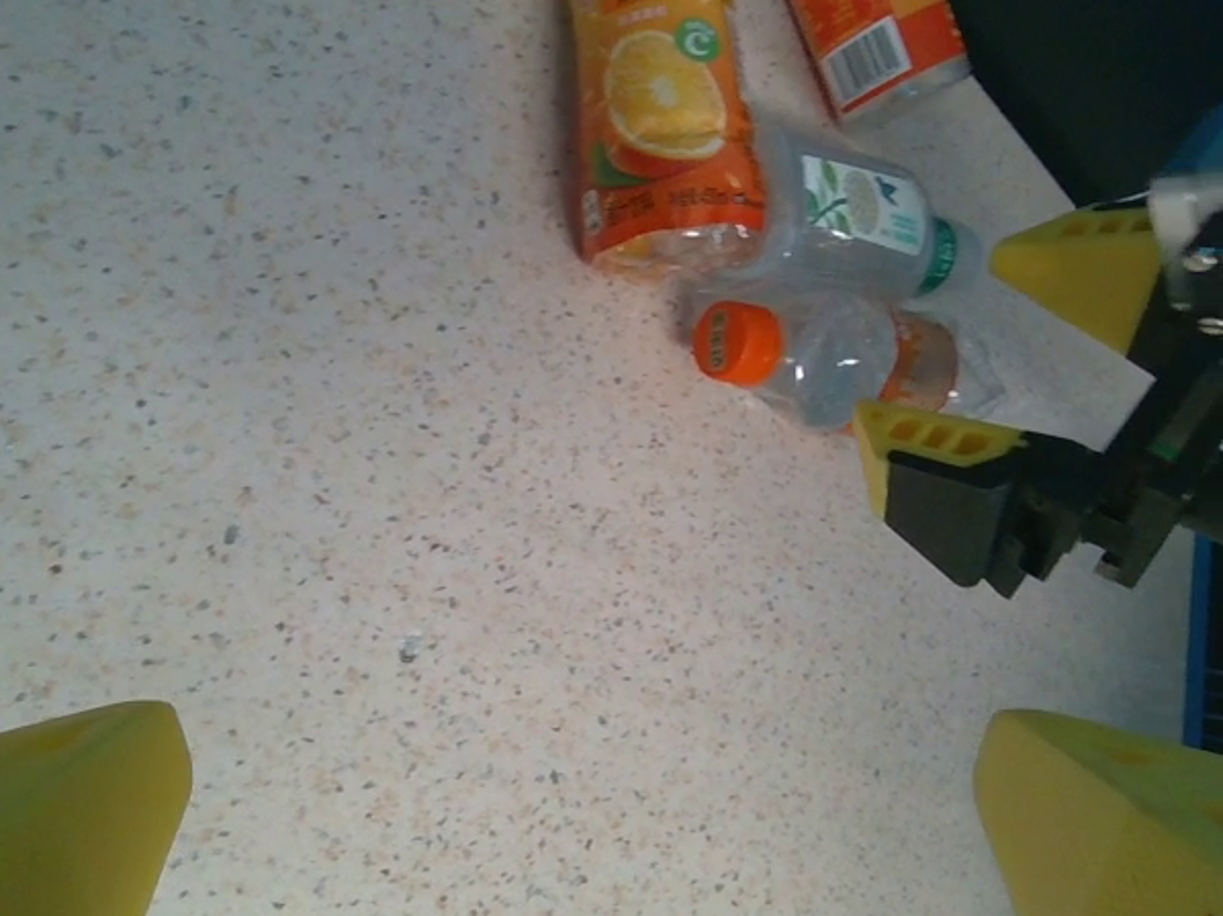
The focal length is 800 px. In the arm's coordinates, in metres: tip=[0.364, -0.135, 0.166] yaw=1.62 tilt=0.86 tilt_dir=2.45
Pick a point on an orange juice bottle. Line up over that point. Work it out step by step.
Orange juice bottle: pixel (671, 189)
Going straight down, the gripper lands at: (230, 633)
Gap right in the picture ≈ 0.107 m
Gap up in the picture ≈ 0.134 m
Picture right, in the arm's axes = (cos(yaw), sin(yaw)) = (cos(1.62), sin(1.62)) = (-0.049, 0.999)
Picture up, in the arm's axes = (-sin(yaw), cos(yaw)) = (-0.999, -0.049)
Move = gap right × picture right + gap up × picture up = 0.107 × (-0.049, 0.999) + 0.134 × (-0.999, -0.049) = (-0.139, 0.100) m
New position = tip + move = (0.364, -0.135) + (-0.139, 0.100) = (0.225, -0.035) m
Length of the move = √((-0.139)² + 0.100²) = 0.171 m
Lined up before moving (within 0.02 m)? 0.171 ≥ 0.02, so no
